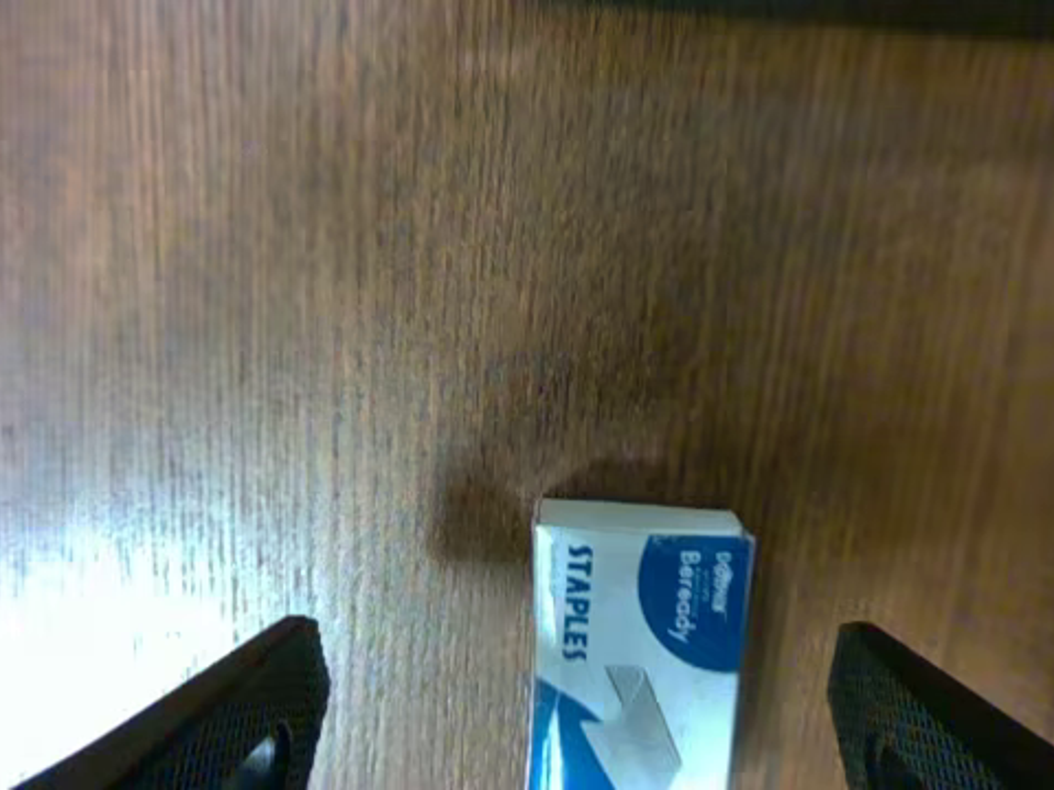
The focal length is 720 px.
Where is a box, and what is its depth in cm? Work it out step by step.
Location: (642, 567)
Edges: (535, 644), (742, 650)
Apparent span = sqrt((742 - 535)^2 + (650 - 644)^2) = 207 px
Physical span ≈ 3.0 cm
Depth = focal length * physical span / apparent span = 720 * 3.0 / 207 = 10.4 cm
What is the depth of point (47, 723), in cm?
12.0
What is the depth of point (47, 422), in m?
0.112
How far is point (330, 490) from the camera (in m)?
0.113
